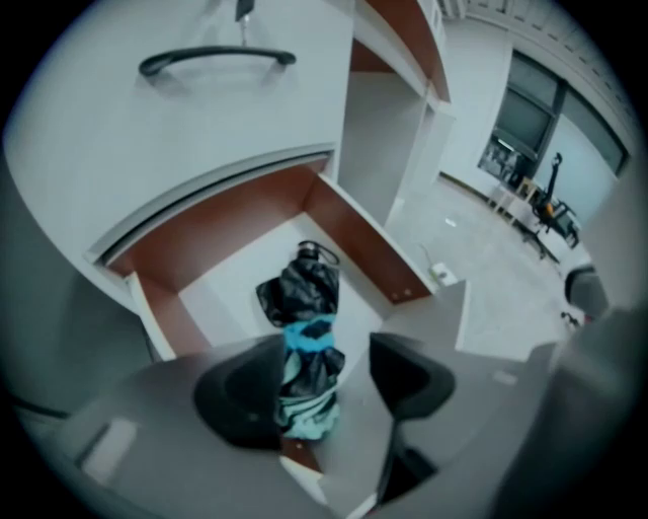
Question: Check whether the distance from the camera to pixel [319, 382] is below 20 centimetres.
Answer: yes

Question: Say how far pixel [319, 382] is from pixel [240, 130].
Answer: 25.0 centimetres

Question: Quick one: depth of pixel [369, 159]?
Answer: 61.1 centimetres

